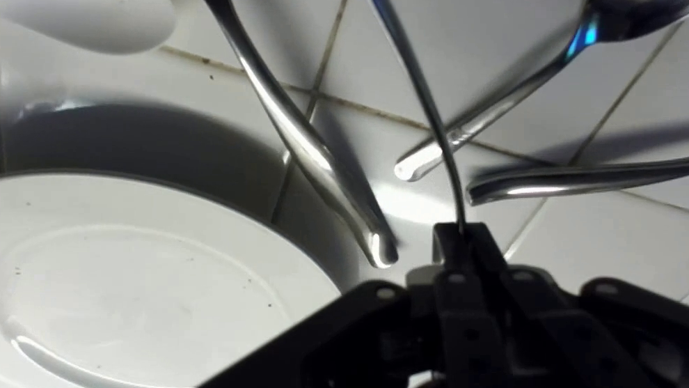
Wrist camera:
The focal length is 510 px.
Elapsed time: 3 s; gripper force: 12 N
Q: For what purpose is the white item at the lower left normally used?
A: Serving or holding food
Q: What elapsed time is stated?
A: 3 s
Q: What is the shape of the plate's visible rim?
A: The visible rim of the plate is curved.
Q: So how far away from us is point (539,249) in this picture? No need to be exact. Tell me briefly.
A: Depth: 10in.
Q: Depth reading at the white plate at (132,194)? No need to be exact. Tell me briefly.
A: Looks like 8in.
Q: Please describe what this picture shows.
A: A black gripper holds a thin metal utensil above a white tiled surface, on which a white plate and several other pieces of metal cutlery lie.
